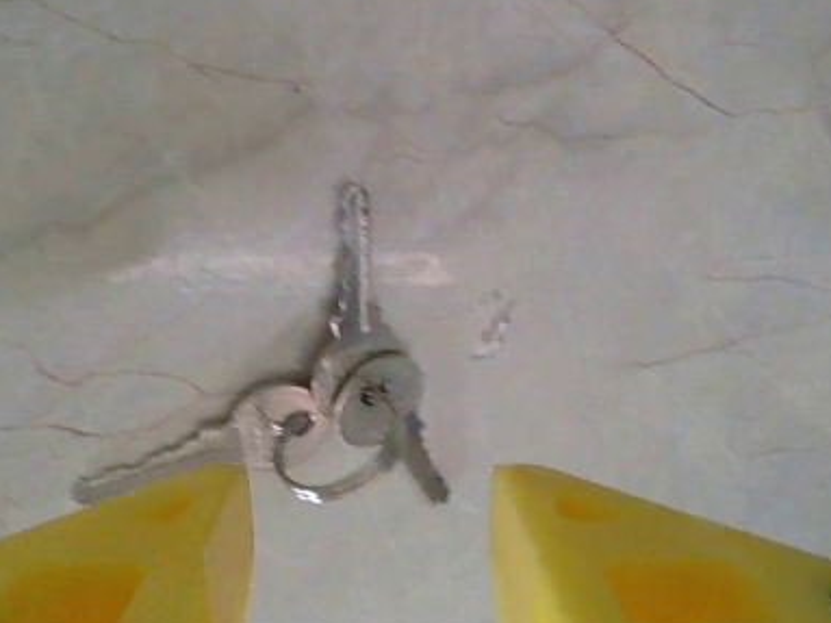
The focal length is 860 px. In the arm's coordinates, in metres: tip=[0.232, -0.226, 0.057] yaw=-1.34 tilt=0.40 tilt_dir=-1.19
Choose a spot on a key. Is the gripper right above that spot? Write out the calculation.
Key: at (250, 433)
Spot straight below the gripper: (266, 327)
Error right in the image ~ -0.003 m
Error up in the image ~ -0.019 m
Image right, in the arm's axes = (cos(yaw), sin(yaw)) = (cos(-1.34), sin(-1.34)) = (0.229, -0.973)
Image up, in the arm's axes = (-sin(yaw), cos(yaw)) = (0.973, 0.229)
Move = error right * image right + error up * image up = -0.003 * (0.229, -0.973) + (-0.019) * (0.973, 0.229) = (-0.019, -0.001) m
New position = tip + move = (0.232, -0.226) + (-0.019, -0.001) = (0.213, -0.227) m
Length of the move = sqrt((-0.019)**2 + (-0.001)**2) = 0.019 m
Lined up (within 0.02 m)? 0.019 < 0.02, so yes
